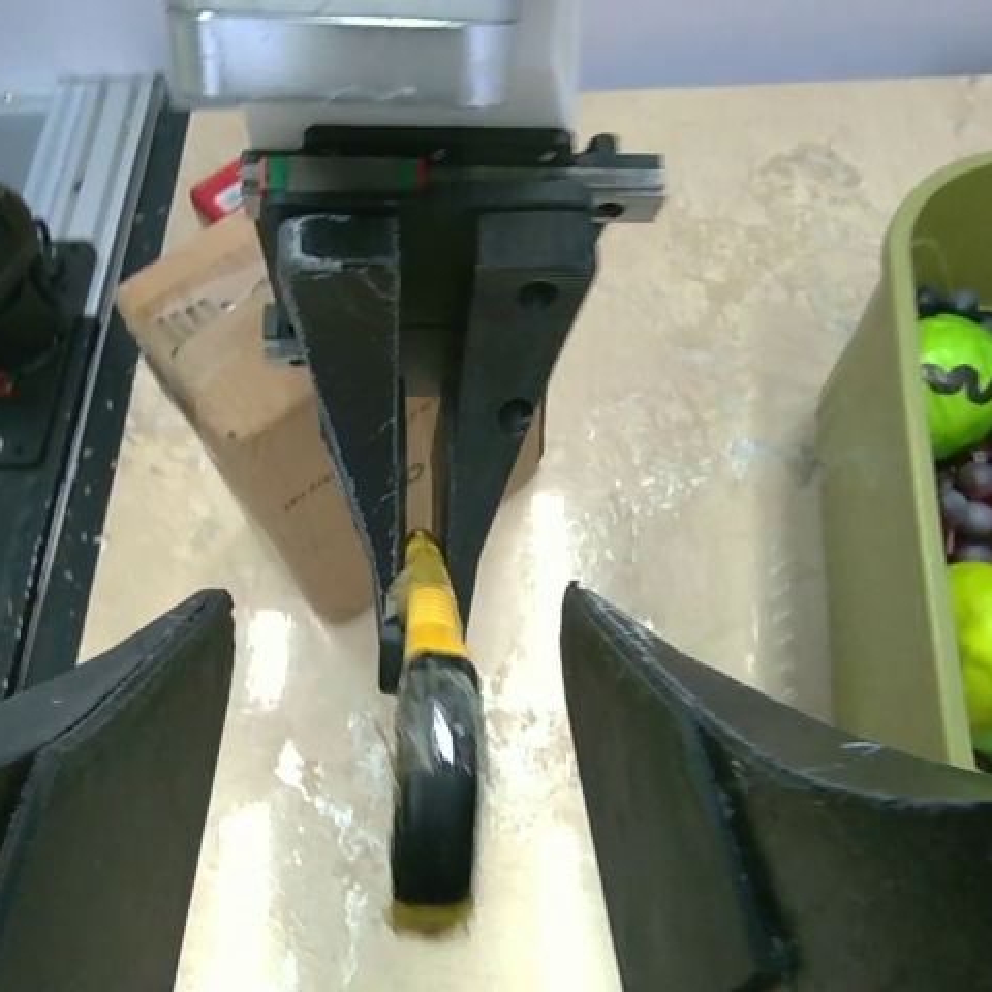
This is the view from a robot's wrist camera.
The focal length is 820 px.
- Assuming x increases rightward, does the green ball have a larger x-coordinate than the image's centre pixel?
= yes
- If each half of the frame held a separate inventory, which half's inventory, right or left, would be missing the green ball?
= left
